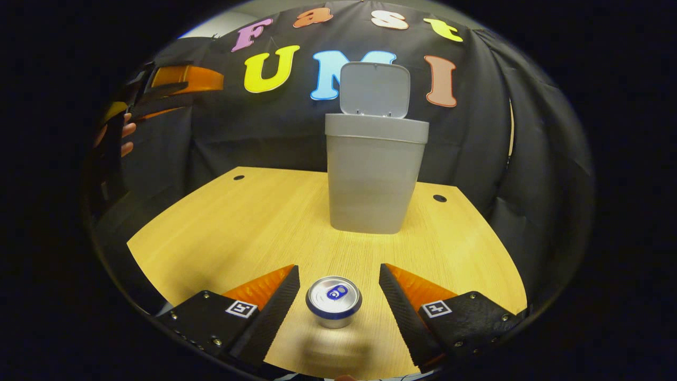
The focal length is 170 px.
- distance from the grey garbage bin seen at (373, 179) to the wooden table seen at (237, 222): 368mm
- distance from the spot at (444, 103) to the spot at (452, 116): 76mm
- the grey garbage bin seen at (373, 179)/the wooden table seen at (237, 222) farther from lens: the wooden table
- the spot at (268, 280) depth value: 106mm
- closer to viewer the spot at (217, 118) vs the spot at (402, 171): the spot at (402, 171)
- the spot at (452, 116) vs the spot at (238, 278) nearer: the spot at (238, 278)
- distance from camera to the spot at (444, 103): 527mm
